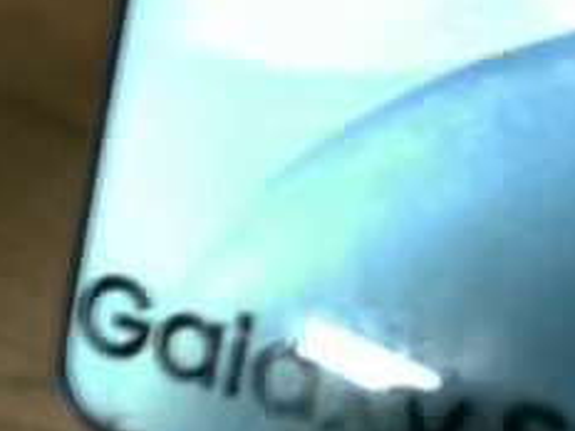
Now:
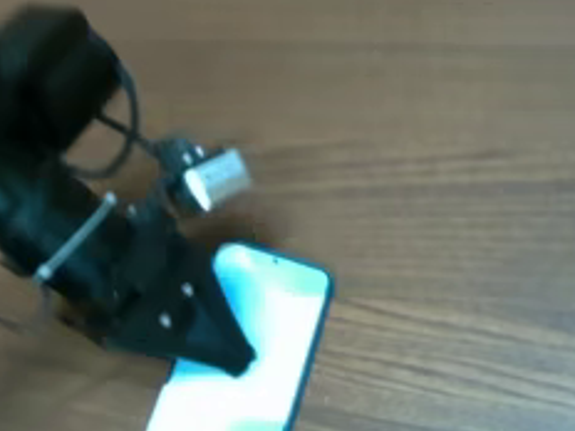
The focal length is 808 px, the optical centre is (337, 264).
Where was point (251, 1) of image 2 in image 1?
out of view
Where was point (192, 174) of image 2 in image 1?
out of view
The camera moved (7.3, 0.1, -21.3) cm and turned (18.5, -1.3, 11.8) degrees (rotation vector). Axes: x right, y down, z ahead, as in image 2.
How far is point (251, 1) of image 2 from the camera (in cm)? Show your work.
Match in image 1: out of view, so can't triangulate
Estimated depth ≈ 66.6 cm
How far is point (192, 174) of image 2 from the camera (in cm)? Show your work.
Match in image 1: out of view, so can't triangulate
Estimated depth ≈ 46.5 cm
